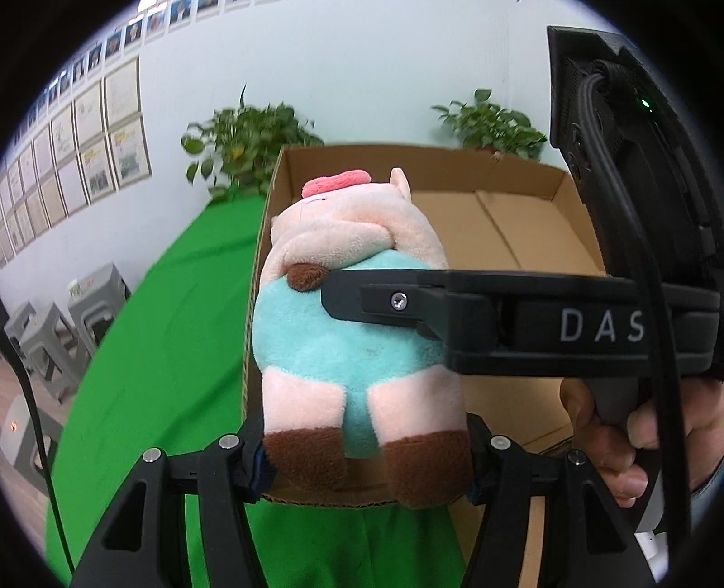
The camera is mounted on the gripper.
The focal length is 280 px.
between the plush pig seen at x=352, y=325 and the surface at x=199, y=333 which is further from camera surface at x=199, y=333
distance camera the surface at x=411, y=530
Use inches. 5.8
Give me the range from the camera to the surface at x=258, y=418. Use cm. 9.2
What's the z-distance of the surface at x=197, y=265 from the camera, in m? 0.417
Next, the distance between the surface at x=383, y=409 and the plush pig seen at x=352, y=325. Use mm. 27
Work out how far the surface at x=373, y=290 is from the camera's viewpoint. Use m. 0.073
